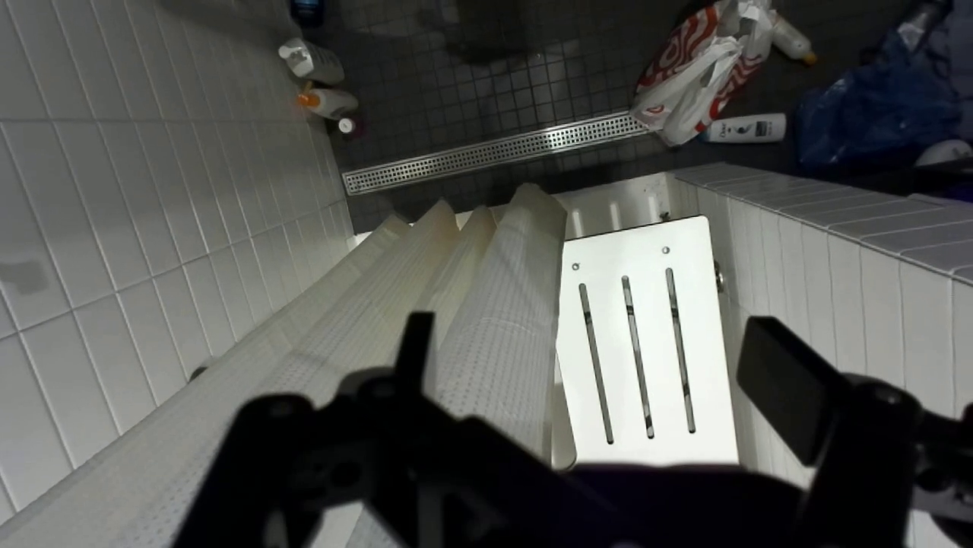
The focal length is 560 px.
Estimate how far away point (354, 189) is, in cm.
169.2
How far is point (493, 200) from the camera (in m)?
1.647
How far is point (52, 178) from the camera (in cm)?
70.8
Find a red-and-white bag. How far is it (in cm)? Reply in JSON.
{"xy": [688, 69], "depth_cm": 123.2}
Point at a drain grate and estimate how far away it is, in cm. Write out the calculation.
Pixel: (494, 155)
Opposite edges: (344, 186), (642, 121)
Size in the image = √((642 − 344)² + (186 − 121)²) = 305 px
Actual size ≈ 88.7 cm
Distance from the camera = focal length × actual size ÷ size in the image = 560 × 88.7 ÷ 305 = 162.9 cm
